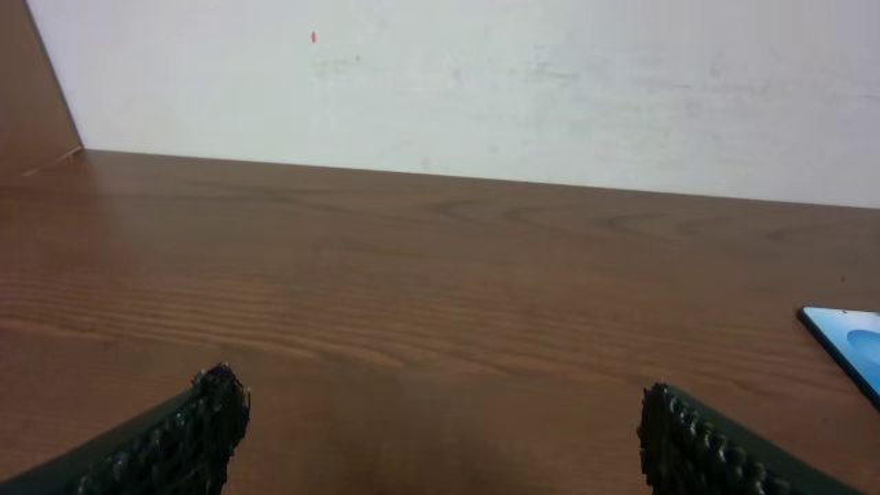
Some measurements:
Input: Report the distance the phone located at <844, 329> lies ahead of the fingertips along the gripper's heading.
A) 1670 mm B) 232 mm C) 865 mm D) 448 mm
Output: B
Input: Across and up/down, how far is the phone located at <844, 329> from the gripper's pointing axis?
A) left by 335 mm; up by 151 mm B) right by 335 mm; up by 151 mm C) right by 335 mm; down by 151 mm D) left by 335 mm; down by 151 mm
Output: C
